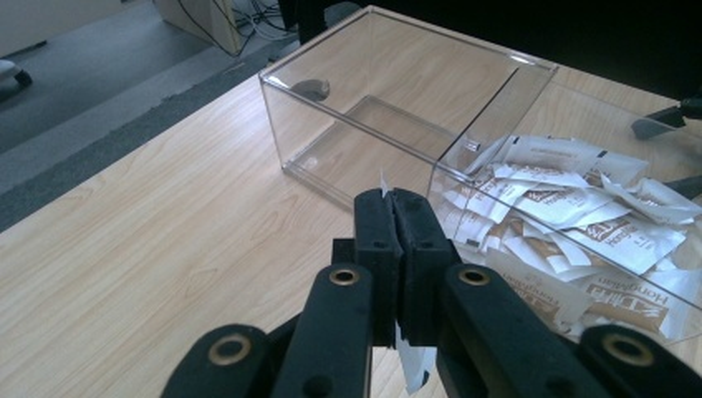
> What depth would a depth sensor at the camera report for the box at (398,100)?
About 41.8cm
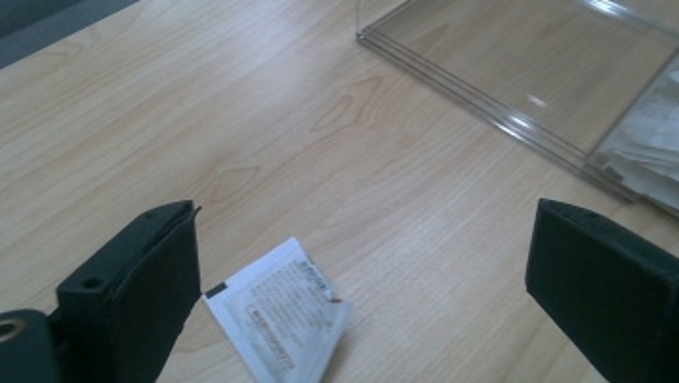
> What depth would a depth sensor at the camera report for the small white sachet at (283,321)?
About 17.1cm
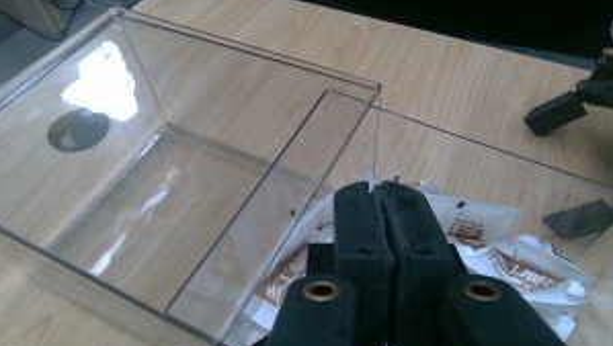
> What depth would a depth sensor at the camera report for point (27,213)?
About 29.6cm
